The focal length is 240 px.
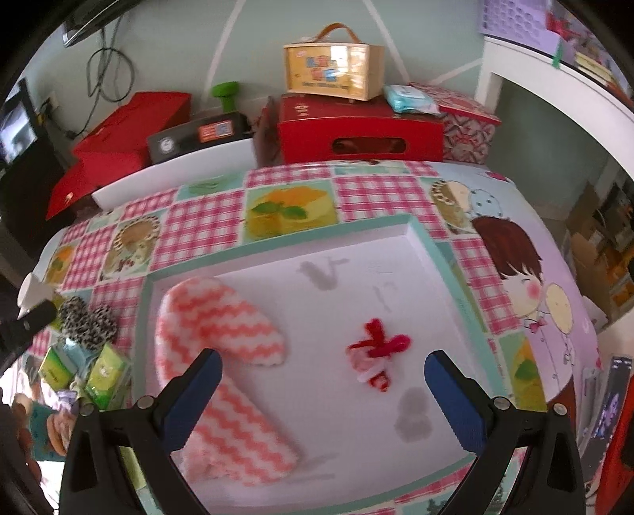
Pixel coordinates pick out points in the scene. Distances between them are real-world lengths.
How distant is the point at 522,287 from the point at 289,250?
270mm

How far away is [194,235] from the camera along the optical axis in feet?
0.904

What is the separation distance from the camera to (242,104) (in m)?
0.513

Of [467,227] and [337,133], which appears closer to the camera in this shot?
[467,227]

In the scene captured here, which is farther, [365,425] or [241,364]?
[241,364]

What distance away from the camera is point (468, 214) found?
27.8 centimetres

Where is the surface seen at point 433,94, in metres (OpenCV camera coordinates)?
(0.274, -0.452, 0.418)

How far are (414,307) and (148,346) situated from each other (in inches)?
10.20

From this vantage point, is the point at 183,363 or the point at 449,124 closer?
the point at 183,363

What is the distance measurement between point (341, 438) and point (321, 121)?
45.6 centimetres

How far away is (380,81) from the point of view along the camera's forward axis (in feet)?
1.309

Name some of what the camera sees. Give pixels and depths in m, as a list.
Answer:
- pink zigzag cloth (222, 340): 0.175 m
- tray (396, 253): 0.245 m

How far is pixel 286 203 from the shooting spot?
0.963 feet

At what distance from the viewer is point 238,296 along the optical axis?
0.194 metres

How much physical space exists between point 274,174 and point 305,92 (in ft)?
0.960

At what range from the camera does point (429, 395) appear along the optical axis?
16.7 cm

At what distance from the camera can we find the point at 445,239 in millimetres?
257

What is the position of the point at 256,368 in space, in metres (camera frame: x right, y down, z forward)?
(-0.054, 0.074, 0.188)
